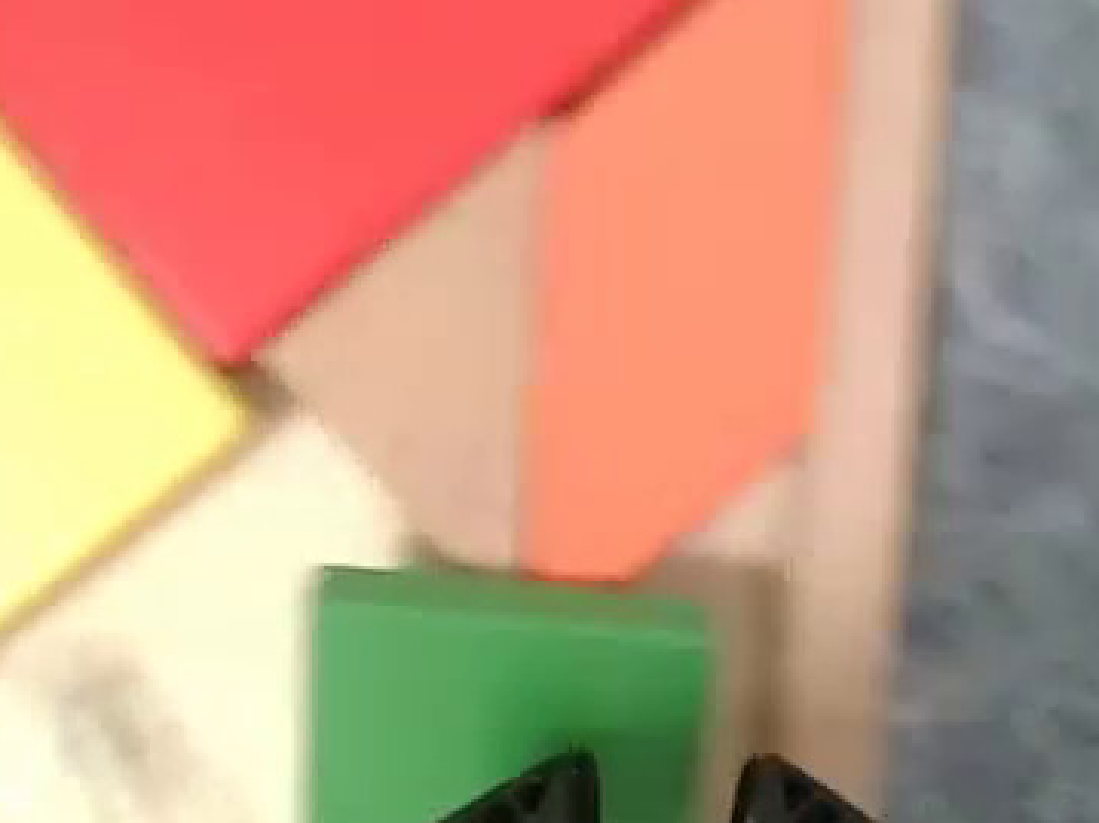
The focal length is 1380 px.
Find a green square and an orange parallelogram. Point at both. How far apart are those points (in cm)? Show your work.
Green square: at (491, 735), depth ≈ 13.2 cm
Orange parallelogram: at (684, 341), depth ≈ 13.7 cm
Difference across the image ≈ 4.3 cm
Depth difference = 13.7 - 13.2 = 0.5 cm
Straight-line distance = sqrt(difference across the image^2 + depth difference^2) = sqrt(4.3^2 + 0.5^2) = 4.3 cm
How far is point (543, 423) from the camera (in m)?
0.137
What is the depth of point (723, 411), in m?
0.138
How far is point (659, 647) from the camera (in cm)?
13.2
